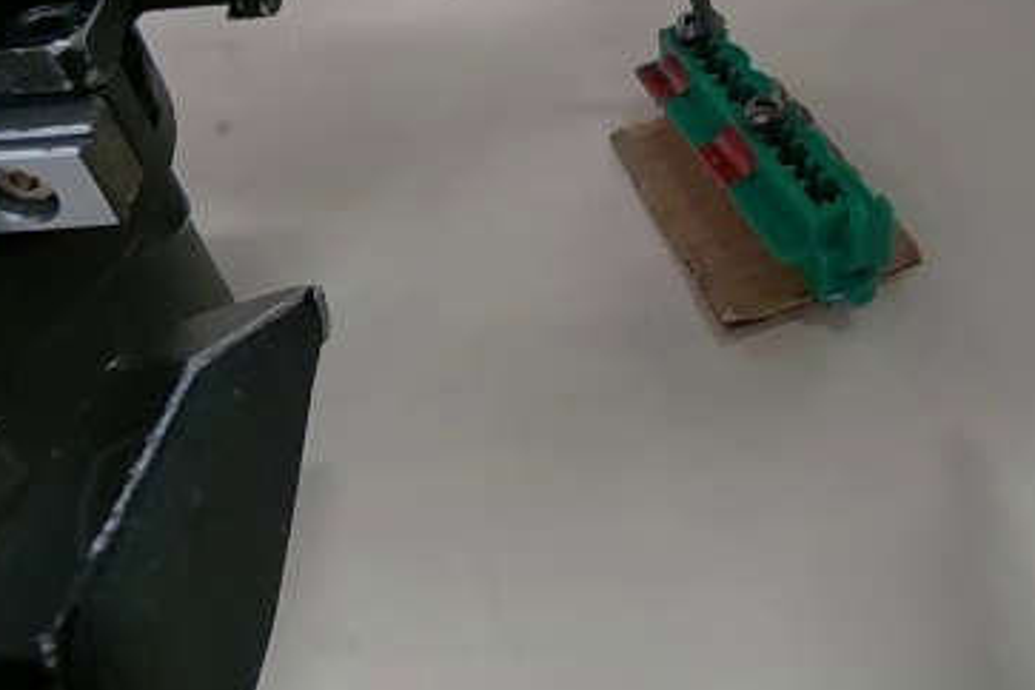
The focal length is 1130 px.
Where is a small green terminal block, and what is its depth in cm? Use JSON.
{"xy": [802, 198], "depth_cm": 13.3}
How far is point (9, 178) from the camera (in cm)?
8.5
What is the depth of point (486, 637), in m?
0.112
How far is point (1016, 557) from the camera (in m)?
0.110
